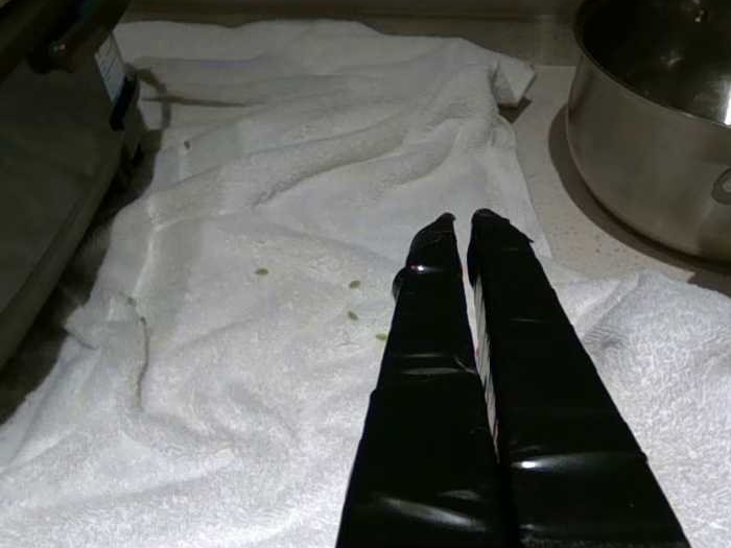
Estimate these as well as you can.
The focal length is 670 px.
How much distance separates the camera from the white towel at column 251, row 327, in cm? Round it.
The white towel at column 251, row 327 sits about 40 centimetres away.

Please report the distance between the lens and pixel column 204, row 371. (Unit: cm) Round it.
38 centimetres from the camera.

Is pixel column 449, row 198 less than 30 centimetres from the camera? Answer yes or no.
no

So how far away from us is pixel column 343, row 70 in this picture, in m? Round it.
Its depth is about 0.60 metres.

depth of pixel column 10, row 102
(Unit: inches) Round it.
I'd say 14 inches.

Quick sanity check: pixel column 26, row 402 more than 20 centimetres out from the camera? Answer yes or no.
yes

